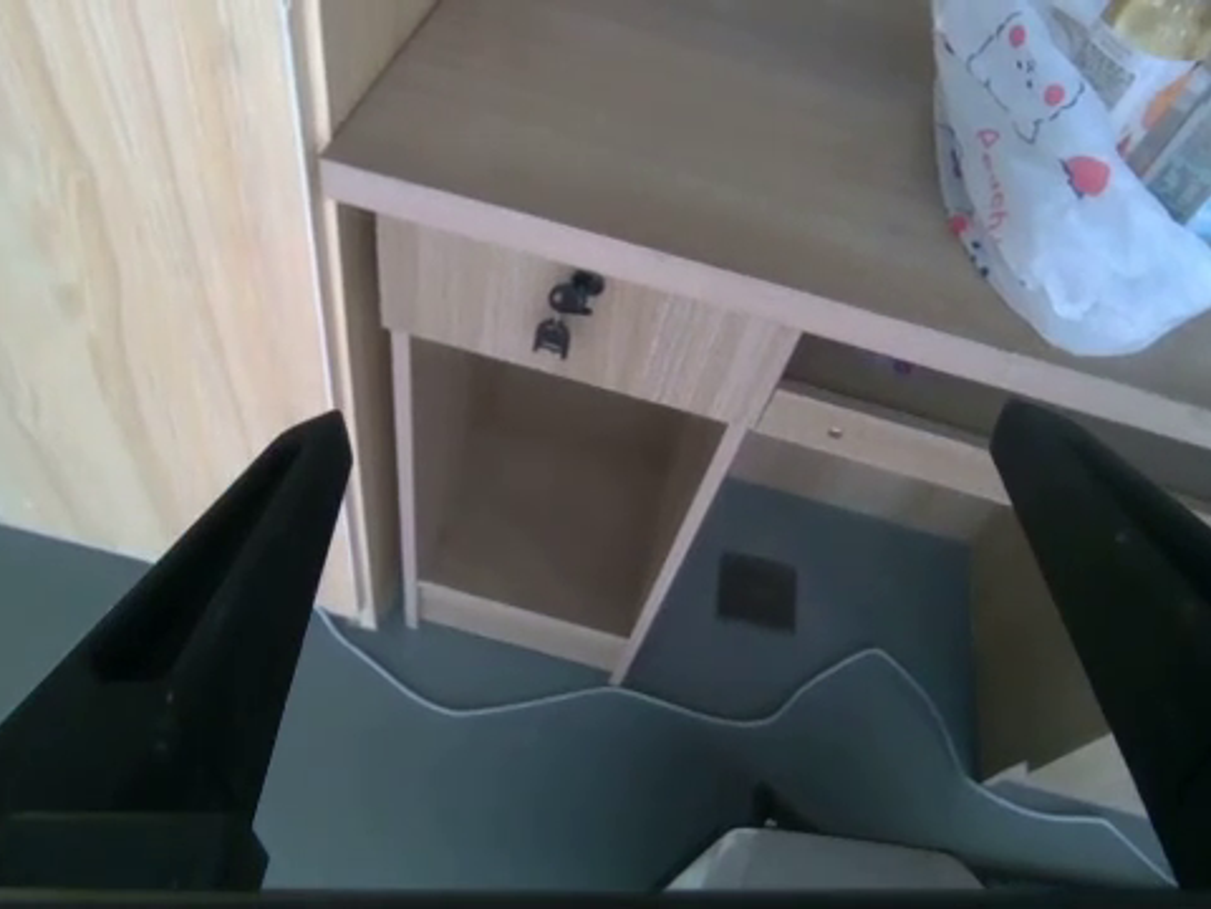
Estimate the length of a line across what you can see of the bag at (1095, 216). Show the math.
Real size ≈ 22.0 cm
Edge pixels: (936, 70), (1200, 312)
Size in the image = √((1200 − 936)² + (312 − 70)²) = 358 px
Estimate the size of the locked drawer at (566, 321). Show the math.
Real size ≈ 28.7 cm
Edge pixels: (379, 269), (775, 379)
Size in the image = √((775 − 379)² + (379 − 269)²) = 411 px
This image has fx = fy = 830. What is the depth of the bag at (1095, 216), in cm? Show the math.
Distance from the camera = focal length × real size / size in the image = 830 × 22.0 / 358 = 51.0 cm
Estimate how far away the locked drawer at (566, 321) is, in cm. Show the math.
Distance from the camera = focal length × real size / size in the image = 830 × 28.7 / 411 = 58.0 cm
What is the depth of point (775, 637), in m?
1.160
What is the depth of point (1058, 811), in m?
1.076
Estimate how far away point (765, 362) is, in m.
0.571
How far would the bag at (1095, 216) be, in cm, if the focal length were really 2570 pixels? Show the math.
Distance from the camera = focal length × real size / size in the image = 2570 × 22.0 / 358 = 157.9 cm
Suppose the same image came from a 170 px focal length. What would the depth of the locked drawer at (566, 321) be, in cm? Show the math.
Distance from the camera = focal length × real size / size in the image = 170 × 28.7 / 411 = 11.9 cm
